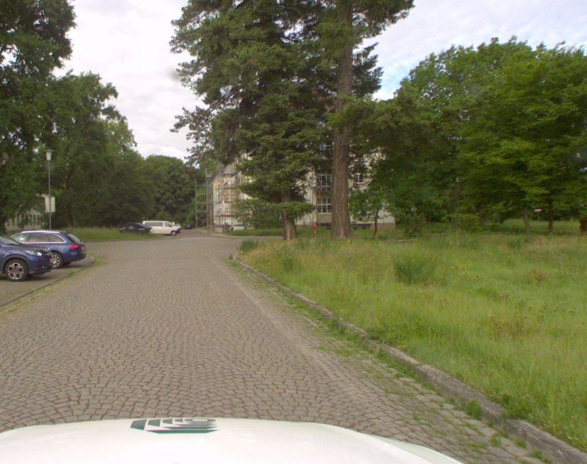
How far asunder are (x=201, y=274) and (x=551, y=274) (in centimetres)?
883

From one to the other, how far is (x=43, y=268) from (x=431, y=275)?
33.8 ft

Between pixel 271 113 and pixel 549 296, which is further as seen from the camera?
pixel 271 113

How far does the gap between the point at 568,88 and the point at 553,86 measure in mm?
1144

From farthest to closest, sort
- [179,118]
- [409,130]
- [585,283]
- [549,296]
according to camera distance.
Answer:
[179,118], [409,130], [585,283], [549,296]

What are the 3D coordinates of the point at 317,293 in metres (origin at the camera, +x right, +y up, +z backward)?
(0.33, -1.15, -10.33)

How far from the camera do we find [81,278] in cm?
1540

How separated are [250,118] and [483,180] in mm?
16436

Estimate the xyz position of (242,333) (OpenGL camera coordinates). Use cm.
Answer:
(-78, -142, -744)

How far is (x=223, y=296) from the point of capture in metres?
11.2

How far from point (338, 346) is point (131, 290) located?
614 centimetres

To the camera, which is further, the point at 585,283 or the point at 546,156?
the point at 546,156

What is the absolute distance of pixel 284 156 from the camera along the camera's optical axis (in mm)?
26960

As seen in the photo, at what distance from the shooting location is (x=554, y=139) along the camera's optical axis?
35029mm

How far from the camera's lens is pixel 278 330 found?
7.95m

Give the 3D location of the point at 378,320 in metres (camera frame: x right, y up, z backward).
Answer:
(1.06, -1.20, -7.69)

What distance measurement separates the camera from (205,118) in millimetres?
31250

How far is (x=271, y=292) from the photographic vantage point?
12411 millimetres

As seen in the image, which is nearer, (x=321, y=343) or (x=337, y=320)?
(x=321, y=343)

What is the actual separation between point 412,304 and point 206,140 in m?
24.4

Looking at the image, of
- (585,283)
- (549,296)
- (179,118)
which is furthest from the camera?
(179,118)

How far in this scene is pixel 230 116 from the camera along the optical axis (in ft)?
89.4

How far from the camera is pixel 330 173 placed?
110ft
